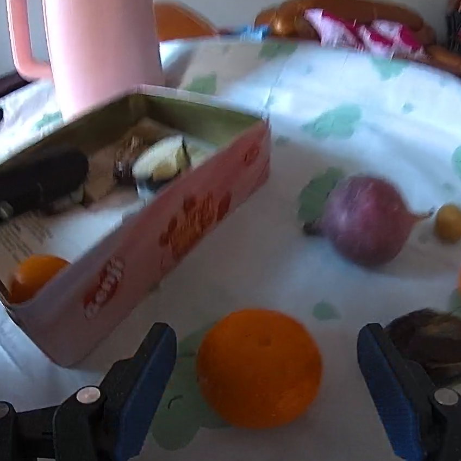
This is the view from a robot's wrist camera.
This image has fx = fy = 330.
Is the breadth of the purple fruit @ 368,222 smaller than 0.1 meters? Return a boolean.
true
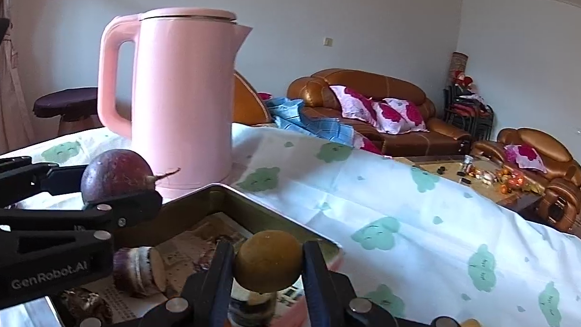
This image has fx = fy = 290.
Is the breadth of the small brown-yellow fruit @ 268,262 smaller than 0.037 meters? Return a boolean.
true
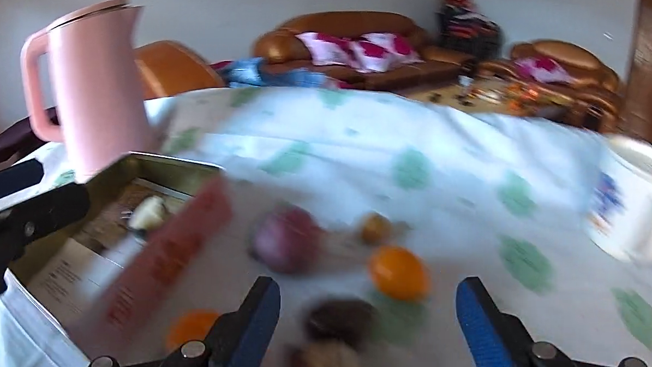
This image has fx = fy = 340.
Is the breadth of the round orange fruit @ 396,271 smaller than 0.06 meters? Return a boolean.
true
